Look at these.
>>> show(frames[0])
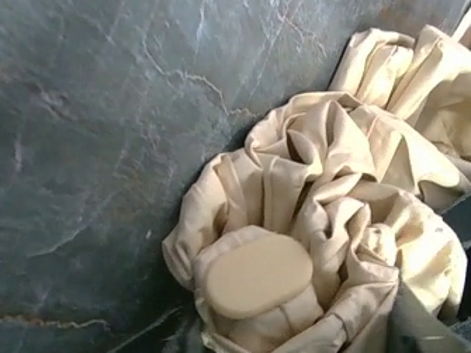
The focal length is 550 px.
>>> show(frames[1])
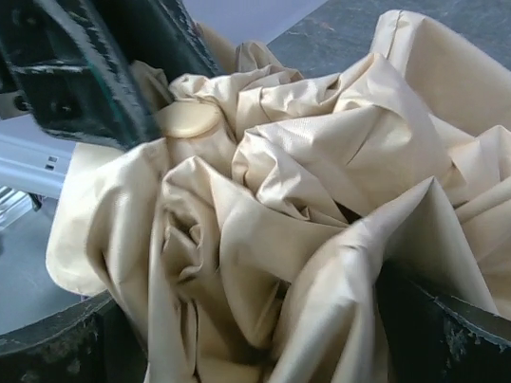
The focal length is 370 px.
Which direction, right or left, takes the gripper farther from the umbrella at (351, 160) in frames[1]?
Left.
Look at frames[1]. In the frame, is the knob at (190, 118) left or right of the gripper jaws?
Left.
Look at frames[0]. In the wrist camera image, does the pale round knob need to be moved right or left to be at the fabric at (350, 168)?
Right.
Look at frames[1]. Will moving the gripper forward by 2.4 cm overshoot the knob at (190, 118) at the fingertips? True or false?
True.
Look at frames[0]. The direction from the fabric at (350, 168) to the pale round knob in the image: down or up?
Down.
